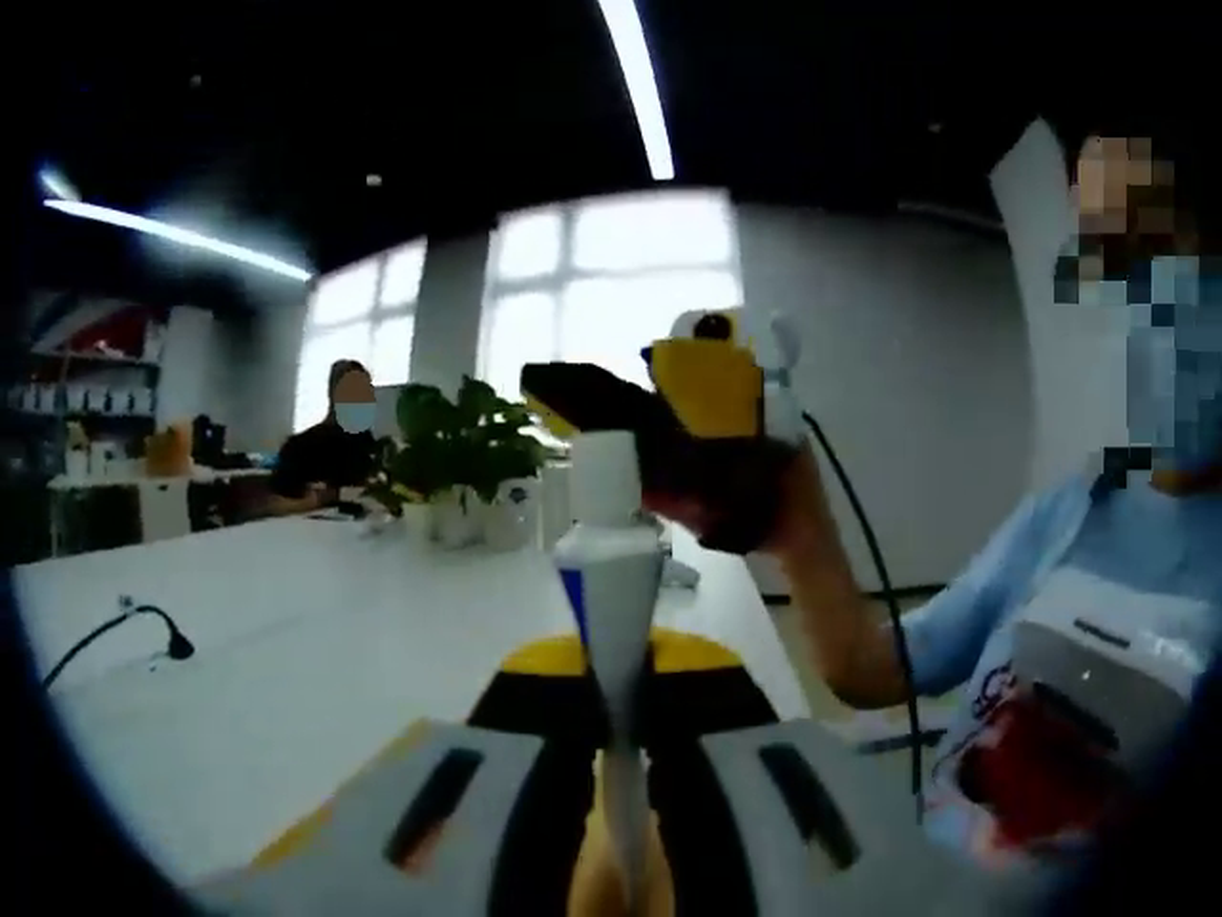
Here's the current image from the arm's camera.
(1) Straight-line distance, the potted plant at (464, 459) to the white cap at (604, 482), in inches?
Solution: It's about 31 inches.
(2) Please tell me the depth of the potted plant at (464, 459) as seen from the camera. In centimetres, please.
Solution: Roughly 80 centimetres.
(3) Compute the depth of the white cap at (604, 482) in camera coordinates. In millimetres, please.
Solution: The white cap at (604, 482) sits about 84 millimetres away.
